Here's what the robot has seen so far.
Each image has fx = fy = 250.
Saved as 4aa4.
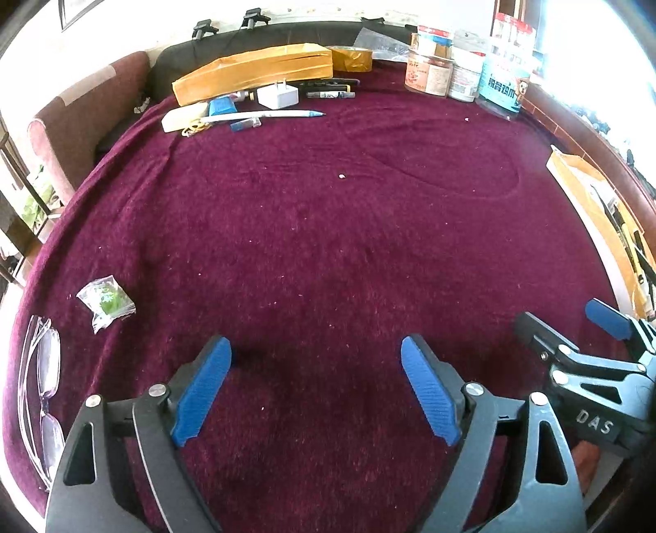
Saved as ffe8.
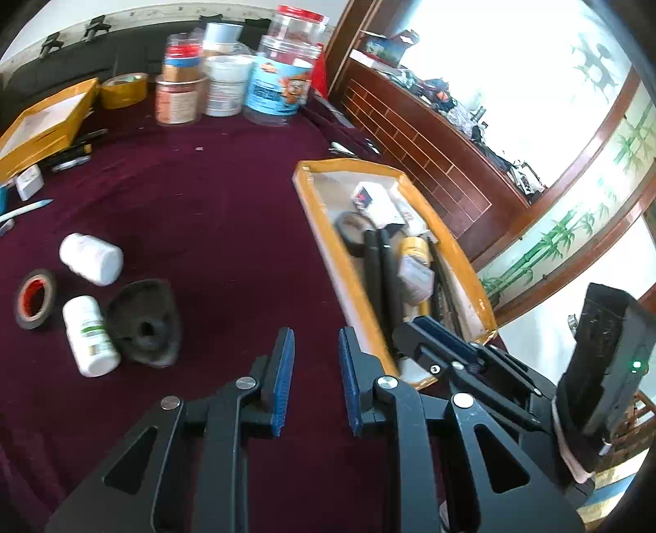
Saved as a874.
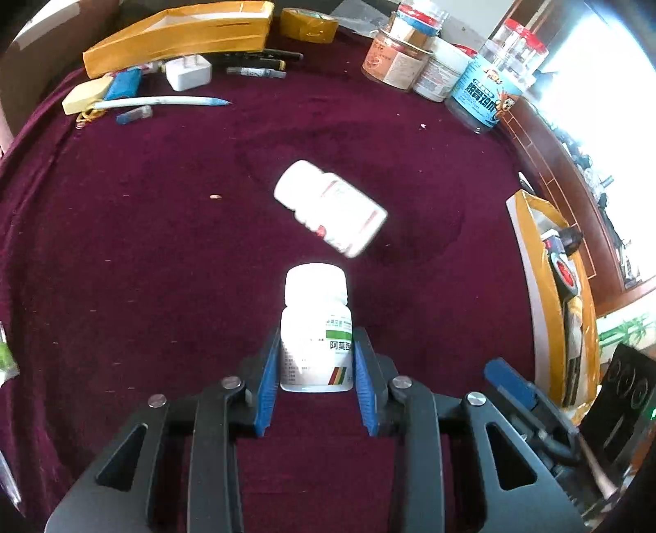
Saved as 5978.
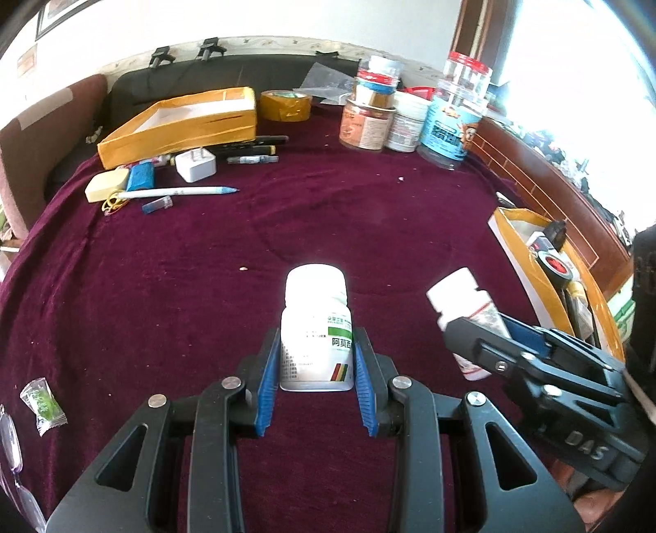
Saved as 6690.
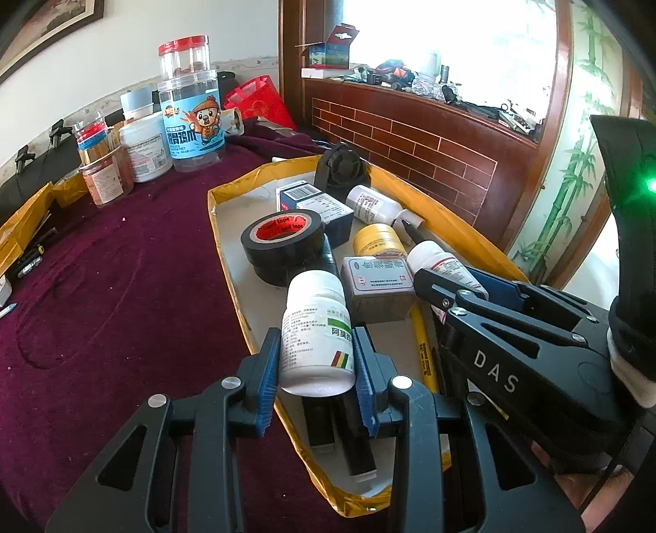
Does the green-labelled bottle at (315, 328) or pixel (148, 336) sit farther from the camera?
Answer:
pixel (148, 336)
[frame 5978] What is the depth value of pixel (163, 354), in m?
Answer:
0.138 meters
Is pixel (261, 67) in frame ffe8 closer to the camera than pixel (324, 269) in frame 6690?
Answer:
no
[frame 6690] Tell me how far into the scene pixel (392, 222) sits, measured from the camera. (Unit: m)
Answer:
0.223 meters
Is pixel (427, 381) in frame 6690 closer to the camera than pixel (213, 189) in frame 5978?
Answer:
yes
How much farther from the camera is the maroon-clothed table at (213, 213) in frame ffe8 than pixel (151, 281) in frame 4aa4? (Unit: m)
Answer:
0.119 meters
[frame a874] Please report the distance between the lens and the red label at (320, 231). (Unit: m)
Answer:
0.140 meters
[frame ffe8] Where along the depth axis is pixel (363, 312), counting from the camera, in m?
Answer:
0.213 meters
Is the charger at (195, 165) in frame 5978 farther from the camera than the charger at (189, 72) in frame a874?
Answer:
yes
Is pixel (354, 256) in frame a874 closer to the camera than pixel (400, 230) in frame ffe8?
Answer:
yes
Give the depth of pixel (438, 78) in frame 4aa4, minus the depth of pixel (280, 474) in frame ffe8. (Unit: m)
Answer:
0.146 meters
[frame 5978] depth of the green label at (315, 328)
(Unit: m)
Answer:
0.101 meters
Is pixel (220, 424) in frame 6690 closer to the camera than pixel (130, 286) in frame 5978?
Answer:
yes
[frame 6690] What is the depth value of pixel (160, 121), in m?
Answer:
0.303 meters
